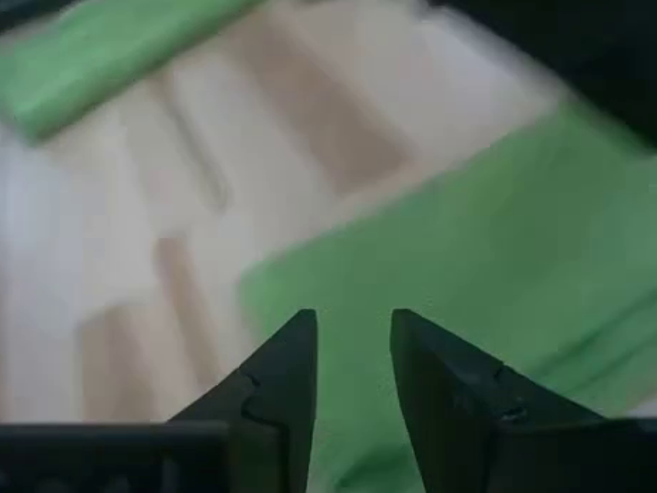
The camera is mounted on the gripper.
- Give me the depth of the spot at (504, 159). In cm, please.
- 21.1 centimeters
- Estimate the distance between the camera and the spot at (636, 360). In cm, please.
- 14.7 centimeters
- Which of the spot at (652, 166) and the spot at (428, 94) is at the greater distance from the camera?
- the spot at (428, 94)
- The spot at (258, 245): more than 40 centimeters from the lens or not?
- no
